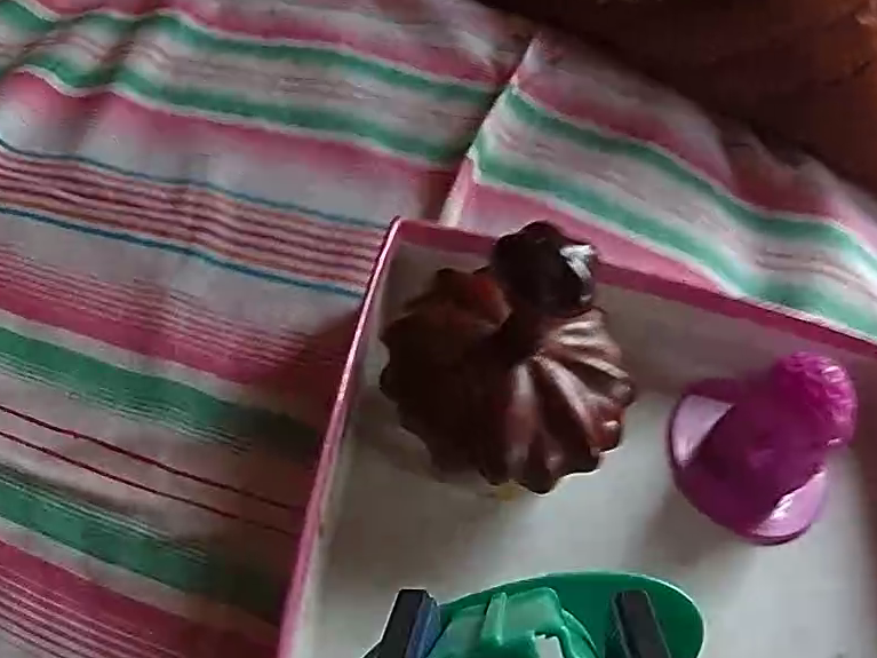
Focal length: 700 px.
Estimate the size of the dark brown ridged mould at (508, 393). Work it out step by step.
Physical size ≈ 6.1 cm
Edges: (470, 268), (539, 495)
Size in the image = √((539 - 470)² + (495 - 268)²) = 237 px
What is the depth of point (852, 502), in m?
0.215
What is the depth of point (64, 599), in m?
0.146
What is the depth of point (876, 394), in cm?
22.7
